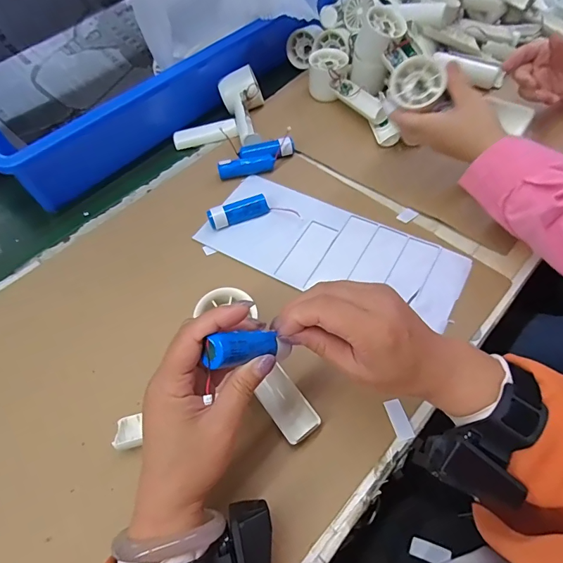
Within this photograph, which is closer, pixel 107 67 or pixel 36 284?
pixel 36 284

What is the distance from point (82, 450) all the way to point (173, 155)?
15.85 inches

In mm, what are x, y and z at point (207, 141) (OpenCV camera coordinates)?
(-107, -203, 591)

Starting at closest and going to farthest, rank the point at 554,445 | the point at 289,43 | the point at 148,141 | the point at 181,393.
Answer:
the point at 181,393
the point at 554,445
the point at 148,141
the point at 289,43

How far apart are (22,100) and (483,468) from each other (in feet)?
2.529

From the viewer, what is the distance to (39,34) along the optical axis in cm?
71.5

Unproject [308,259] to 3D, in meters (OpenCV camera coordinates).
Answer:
(0.031, -0.025, 0.466)

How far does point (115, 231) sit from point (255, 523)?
1.223ft

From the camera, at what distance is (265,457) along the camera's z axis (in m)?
0.344

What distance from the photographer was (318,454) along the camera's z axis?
35.2 centimetres

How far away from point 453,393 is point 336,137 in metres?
0.400

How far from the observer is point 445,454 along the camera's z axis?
286mm

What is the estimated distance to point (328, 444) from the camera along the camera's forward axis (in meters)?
0.356

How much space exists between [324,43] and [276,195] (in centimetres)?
28.5

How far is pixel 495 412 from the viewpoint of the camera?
28.6 centimetres

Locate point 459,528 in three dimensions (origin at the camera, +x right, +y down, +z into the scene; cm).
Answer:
(16.7, 23.2, 38.5)

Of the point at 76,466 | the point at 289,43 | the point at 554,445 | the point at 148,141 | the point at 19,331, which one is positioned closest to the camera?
the point at 554,445

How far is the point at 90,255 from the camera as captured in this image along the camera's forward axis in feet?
1.589

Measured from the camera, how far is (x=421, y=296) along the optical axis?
16.96 inches

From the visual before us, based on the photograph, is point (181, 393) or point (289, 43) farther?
point (289, 43)

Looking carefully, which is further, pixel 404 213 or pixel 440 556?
pixel 404 213

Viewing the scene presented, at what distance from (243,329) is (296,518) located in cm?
16.7

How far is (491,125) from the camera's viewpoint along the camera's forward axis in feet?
1.367
